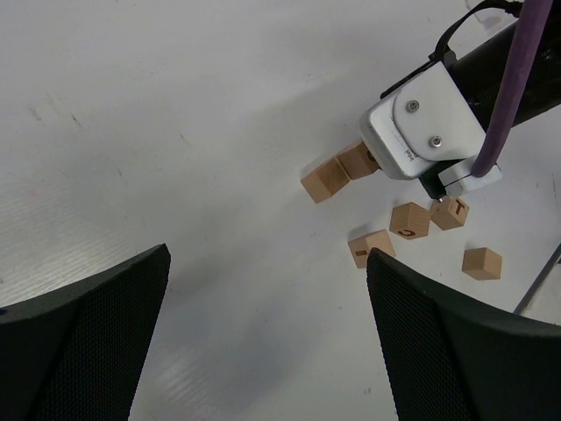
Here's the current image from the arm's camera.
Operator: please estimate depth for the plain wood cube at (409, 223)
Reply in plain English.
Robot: The z-distance from the camera to the plain wood cube at (409, 223) is 0.365 m.
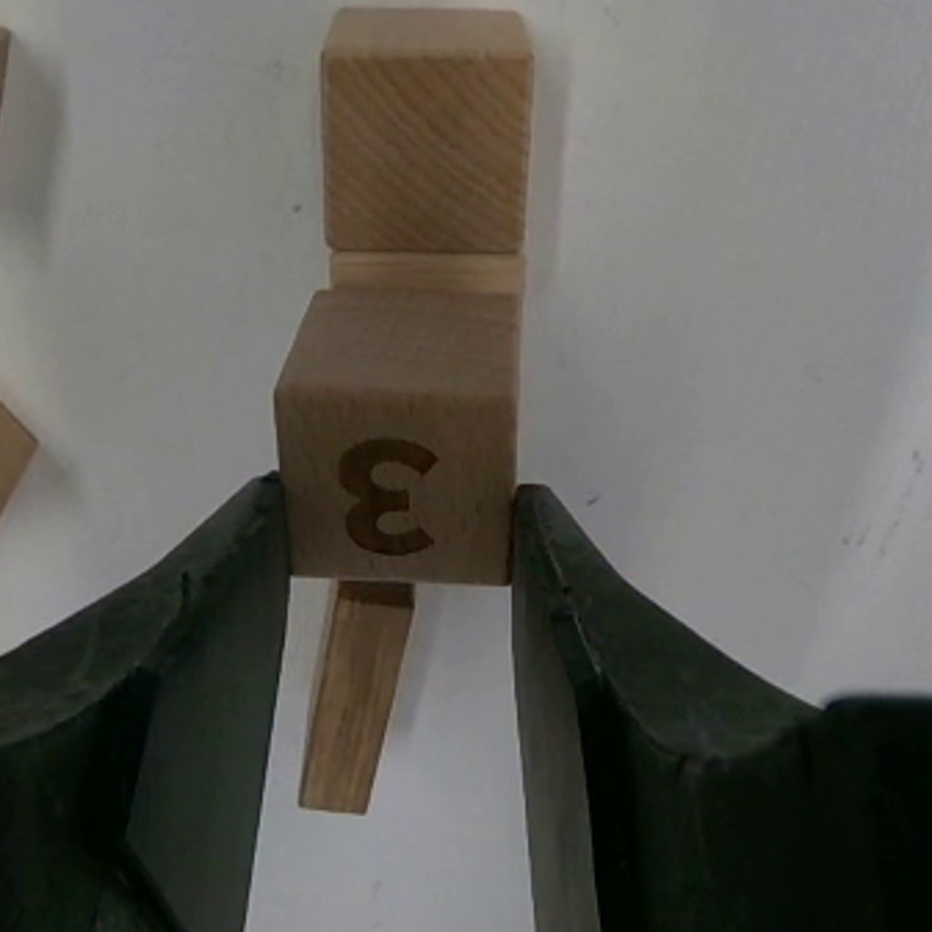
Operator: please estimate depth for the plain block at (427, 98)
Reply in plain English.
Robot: The z-distance from the camera to the plain block at (427, 98) is 0.151 m.
